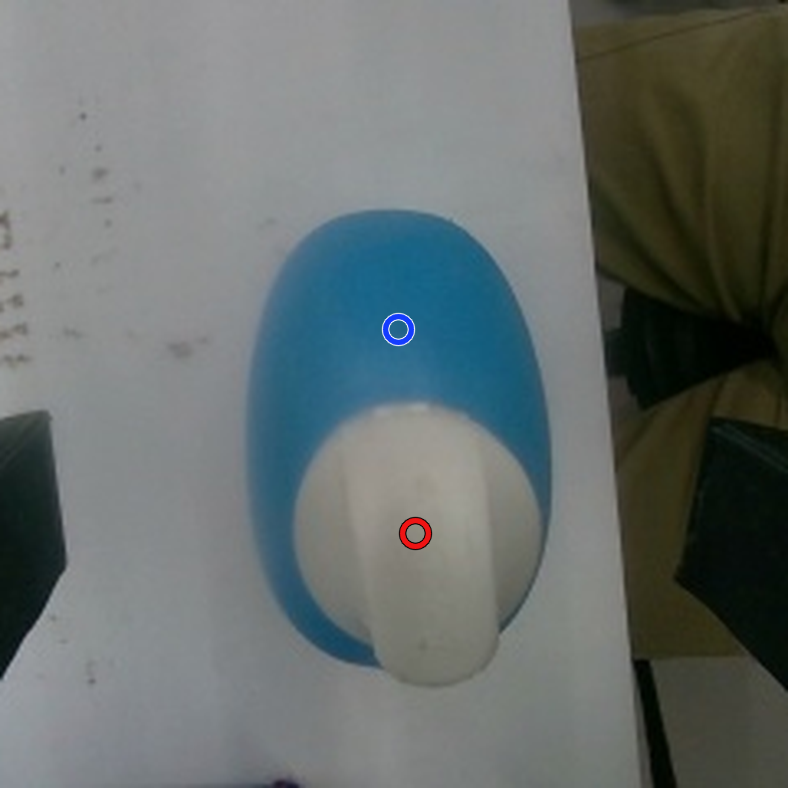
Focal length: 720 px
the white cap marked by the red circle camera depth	0.086 m.
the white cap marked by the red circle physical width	0.033 m.
